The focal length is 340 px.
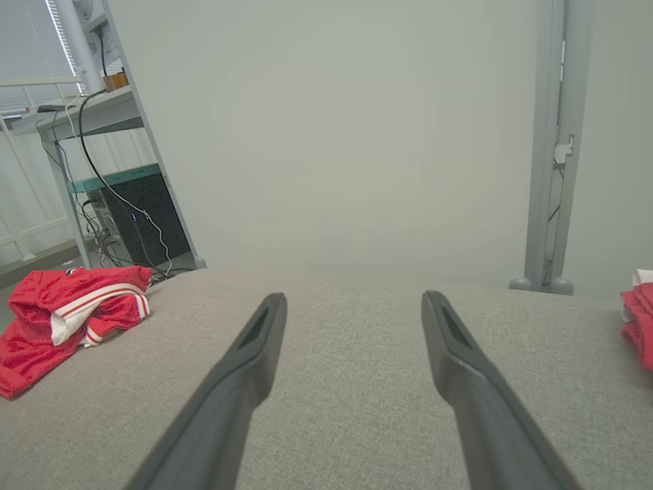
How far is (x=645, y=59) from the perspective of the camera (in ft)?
1.447

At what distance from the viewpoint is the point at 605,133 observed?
19.50 inches

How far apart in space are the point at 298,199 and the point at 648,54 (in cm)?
67.1

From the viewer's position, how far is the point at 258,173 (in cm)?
87.3

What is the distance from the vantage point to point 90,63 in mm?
1177

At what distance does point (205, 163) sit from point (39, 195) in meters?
1.652

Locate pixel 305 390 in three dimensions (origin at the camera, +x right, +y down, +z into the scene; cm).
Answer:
(-1.8, 12.1, 27.1)

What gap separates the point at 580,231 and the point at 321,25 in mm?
607

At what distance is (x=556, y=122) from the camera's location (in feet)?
1.720

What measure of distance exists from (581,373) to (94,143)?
2509mm

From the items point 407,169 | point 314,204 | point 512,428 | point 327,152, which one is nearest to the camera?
point 512,428

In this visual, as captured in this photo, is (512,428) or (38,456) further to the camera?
(38,456)

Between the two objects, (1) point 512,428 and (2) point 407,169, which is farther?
(2) point 407,169

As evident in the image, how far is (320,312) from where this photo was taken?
390mm

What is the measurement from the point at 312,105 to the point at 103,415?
2.111ft

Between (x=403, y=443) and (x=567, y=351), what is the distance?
0.539 ft

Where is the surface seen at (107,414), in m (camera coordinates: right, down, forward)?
(-0.196, 0.152, 0.297)

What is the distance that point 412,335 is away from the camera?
1.033ft

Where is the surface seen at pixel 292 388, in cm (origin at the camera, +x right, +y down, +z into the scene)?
(-2.9, 12.2, 27.6)

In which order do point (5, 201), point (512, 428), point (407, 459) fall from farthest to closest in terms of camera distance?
point (5, 201)
point (407, 459)
point (512, 428)

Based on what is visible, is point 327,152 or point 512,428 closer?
point 512,428

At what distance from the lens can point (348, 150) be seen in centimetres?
72.4

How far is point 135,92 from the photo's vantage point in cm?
96.6
